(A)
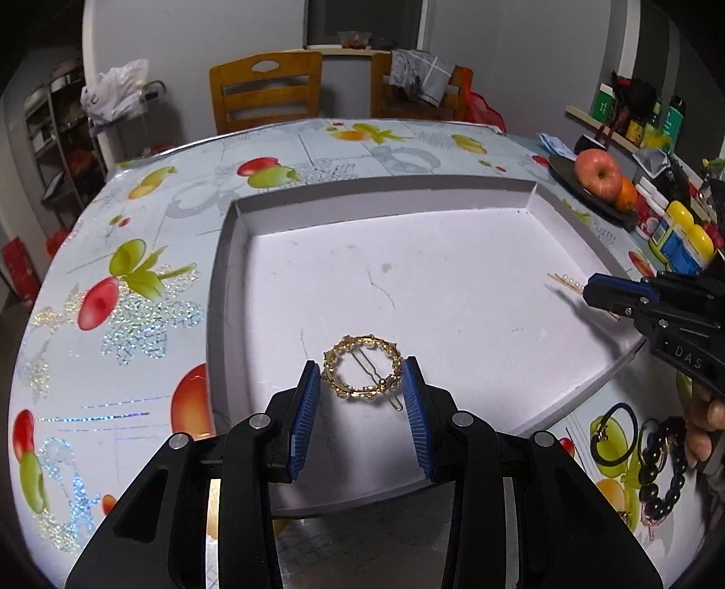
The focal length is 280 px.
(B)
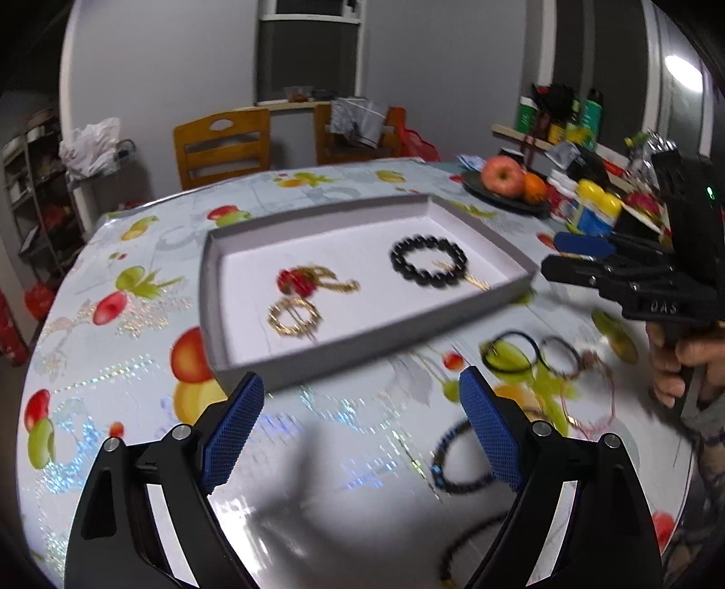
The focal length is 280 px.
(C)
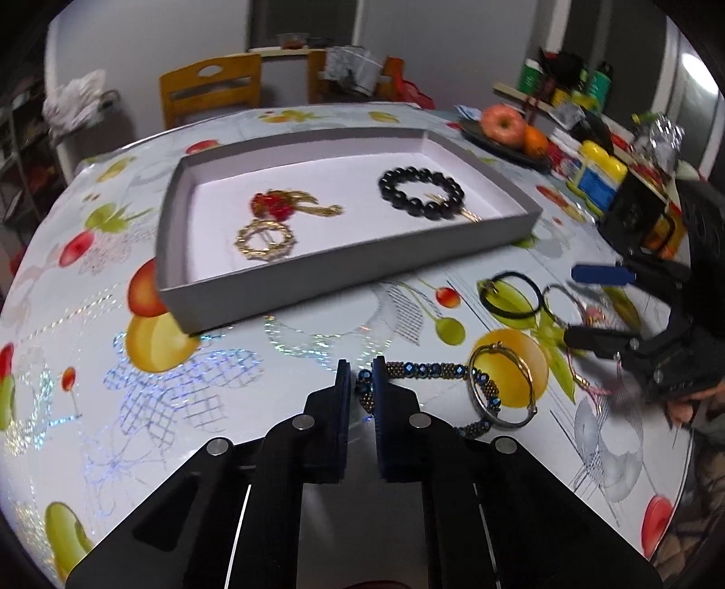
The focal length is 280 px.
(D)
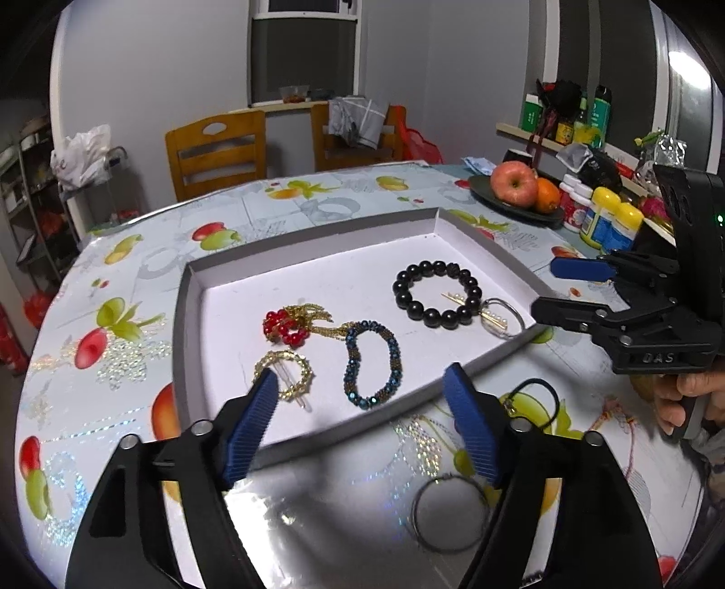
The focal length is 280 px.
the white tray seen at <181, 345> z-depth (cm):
16.7
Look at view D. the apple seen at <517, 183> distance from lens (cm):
38.8
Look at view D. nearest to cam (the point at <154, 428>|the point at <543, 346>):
point at <154, 428>
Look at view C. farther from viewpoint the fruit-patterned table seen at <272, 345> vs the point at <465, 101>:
point at <465, 101>
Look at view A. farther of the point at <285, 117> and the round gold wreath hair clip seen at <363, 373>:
point at <285, 117>
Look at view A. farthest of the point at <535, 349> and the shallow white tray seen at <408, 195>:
shallow white tray seen at <408, 195>
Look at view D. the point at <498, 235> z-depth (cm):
36.8
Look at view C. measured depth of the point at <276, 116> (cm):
41.6
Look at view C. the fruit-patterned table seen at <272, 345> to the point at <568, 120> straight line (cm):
69.8
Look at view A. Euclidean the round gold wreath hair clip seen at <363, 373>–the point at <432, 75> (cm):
116.5
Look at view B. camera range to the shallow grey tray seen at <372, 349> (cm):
18.5
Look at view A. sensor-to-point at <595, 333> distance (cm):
16.4
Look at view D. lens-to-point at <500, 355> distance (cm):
18.5
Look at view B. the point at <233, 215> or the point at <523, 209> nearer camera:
point at <233, 215>
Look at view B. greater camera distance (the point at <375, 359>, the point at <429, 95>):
point at <429, 95>
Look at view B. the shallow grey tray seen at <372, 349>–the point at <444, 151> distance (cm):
139.1
